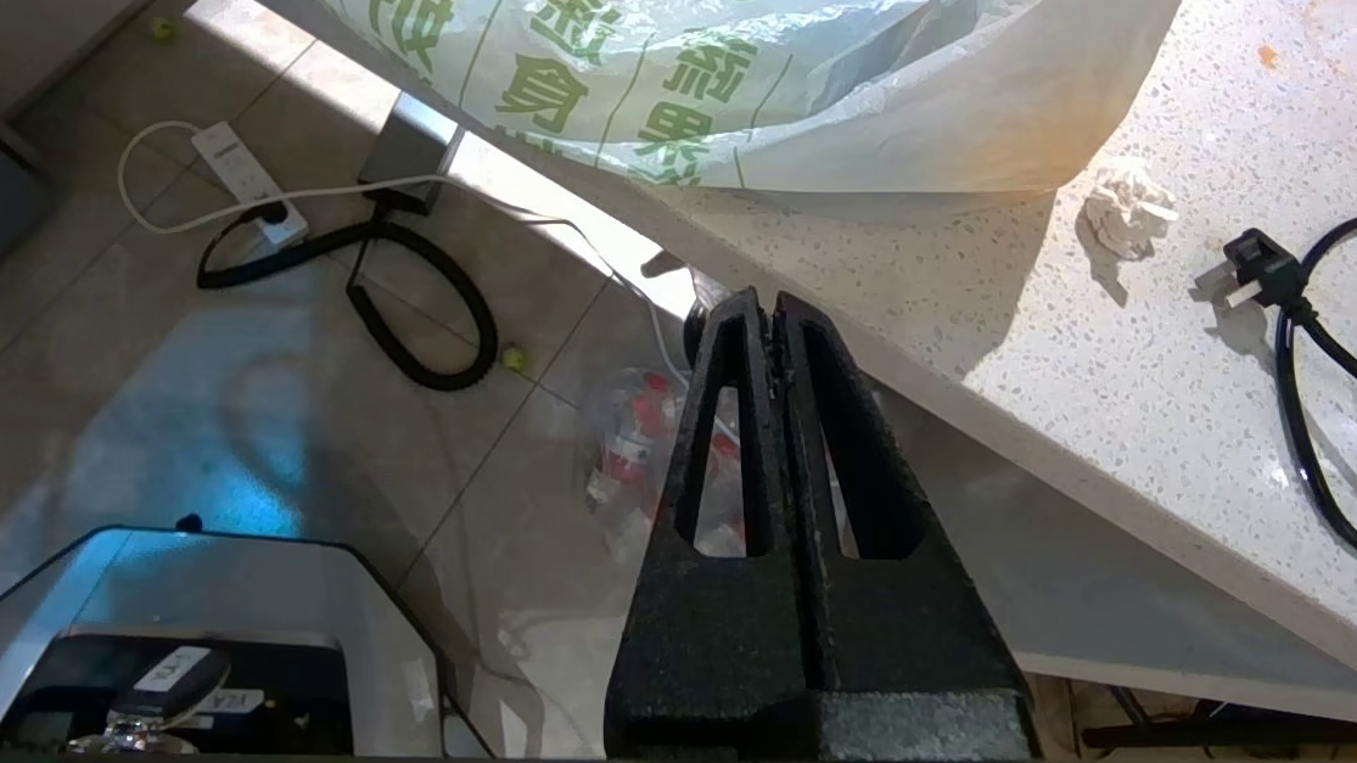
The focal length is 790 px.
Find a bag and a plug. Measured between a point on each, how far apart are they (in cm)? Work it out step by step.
Bag: pixel (684, 57), depth ≈ 25.1 cm
Plug: pixel (1268, 273), depth ≈ 36.1 cm
Offset in the image plane ≈ 27.3 cm
Depth offset = 36.1 - 25.1 = 11.0 cm
Total distance = sqrt(offset in the image plane^2 + depth offset^2) = sqrt(27.3^2 + 11.0^2) = 29.4 cm
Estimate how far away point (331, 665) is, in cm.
86.3
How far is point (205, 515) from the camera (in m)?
1.00
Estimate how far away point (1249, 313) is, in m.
0.39
